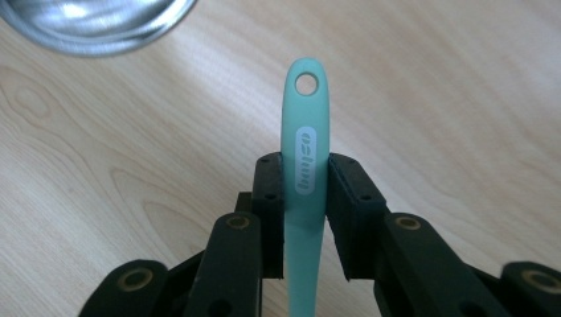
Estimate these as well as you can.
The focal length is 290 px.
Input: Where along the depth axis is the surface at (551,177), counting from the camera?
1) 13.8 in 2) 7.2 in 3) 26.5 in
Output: 2
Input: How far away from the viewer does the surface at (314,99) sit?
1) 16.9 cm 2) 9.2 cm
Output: 2
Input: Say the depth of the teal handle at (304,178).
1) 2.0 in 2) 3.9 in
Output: 2
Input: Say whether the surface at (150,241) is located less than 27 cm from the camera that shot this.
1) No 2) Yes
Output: 2
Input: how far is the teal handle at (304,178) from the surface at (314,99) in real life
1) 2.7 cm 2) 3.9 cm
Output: 1
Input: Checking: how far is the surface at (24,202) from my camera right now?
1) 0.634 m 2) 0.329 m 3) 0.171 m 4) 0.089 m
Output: 3
